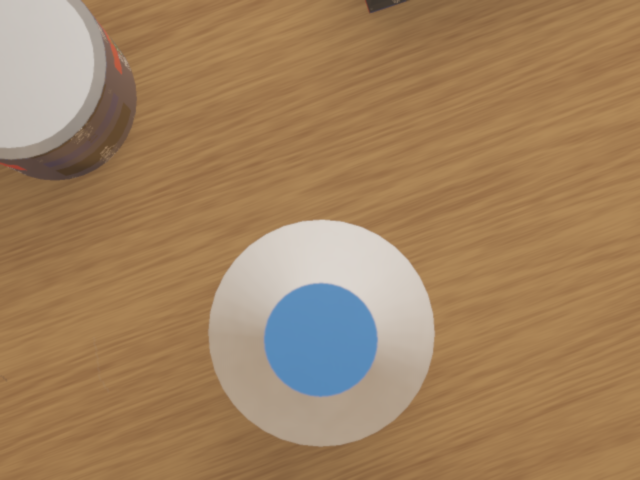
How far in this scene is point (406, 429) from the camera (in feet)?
2.333

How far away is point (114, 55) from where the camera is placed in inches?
25.43

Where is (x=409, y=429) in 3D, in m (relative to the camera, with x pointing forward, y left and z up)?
(0.711, -0.041, -0.086)

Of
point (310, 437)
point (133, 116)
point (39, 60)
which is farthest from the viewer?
point (133, 116)

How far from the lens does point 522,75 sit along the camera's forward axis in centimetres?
71.8

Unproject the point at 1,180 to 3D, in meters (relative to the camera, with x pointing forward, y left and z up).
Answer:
(0.717, 0.145, 0.027)

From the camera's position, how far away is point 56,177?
69.7 cm

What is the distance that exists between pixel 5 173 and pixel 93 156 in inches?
2.37

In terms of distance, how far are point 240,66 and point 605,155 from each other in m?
0.172

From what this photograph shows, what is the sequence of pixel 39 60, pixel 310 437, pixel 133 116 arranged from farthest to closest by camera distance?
pixel 133 116 > pixel 39 60 > pixel 310 437

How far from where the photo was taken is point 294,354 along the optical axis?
41.2 centimetres

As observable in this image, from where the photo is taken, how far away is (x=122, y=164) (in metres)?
0.717

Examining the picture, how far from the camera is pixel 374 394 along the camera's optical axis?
498 mm

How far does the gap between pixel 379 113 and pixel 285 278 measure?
0.795ft

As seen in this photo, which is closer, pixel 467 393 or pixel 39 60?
pixel 39 60

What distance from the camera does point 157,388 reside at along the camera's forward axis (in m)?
0.712

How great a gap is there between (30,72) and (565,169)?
0.251m

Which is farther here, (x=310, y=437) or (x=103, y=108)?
(x=103, y=108)

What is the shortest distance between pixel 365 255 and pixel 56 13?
18.0cm

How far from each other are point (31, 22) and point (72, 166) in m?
0.083

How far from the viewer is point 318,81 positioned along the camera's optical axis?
71.8 cm

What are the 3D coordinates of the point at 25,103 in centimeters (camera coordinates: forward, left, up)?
(60.7, 11.4, 5.3)
